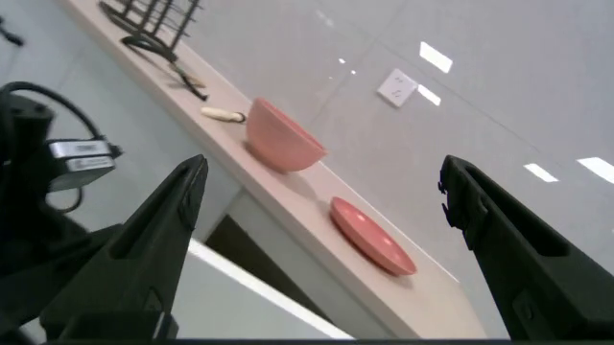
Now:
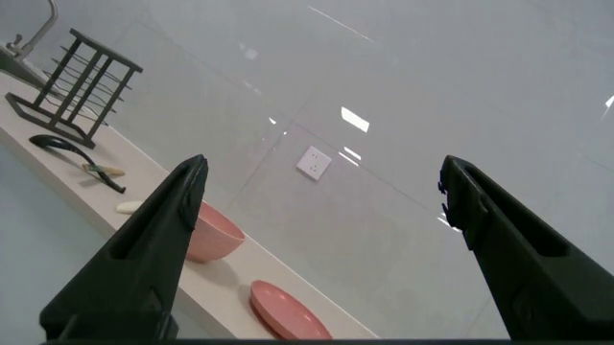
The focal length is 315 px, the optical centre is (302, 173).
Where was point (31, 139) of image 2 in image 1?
[122, 40]
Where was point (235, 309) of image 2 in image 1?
[318, 219]
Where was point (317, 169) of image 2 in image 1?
[400, 94]
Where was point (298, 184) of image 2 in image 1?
[377, 111]
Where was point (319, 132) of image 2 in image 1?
[406, 53]
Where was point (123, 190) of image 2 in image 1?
[205, 97]
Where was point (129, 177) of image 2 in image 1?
[209, 90]
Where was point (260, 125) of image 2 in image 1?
[339, 47]
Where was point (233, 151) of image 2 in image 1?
[309, 74]
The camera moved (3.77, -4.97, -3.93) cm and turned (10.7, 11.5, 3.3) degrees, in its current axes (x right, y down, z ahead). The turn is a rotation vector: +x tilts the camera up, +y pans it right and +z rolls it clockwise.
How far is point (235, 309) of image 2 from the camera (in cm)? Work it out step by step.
Match in image 1: (318, 219)
Lens distortion: small
Without the rotation = (318, 219) rotated by (-10.7, -11.5, -3.3) degrees = (258, 283)
Shift in y = 283 - 309 = -26 px
Pixels from centre = 283 - 173 = 110 px
Depth = (focal length · move down - pixels from centre · move ahead) / shift = (315 · (-4.97) - 110 · (-3.93)) / (-26) = (-1565.55 - (-432.3)) / (-26) = -1133.25 / (-26) = 43.6 cm
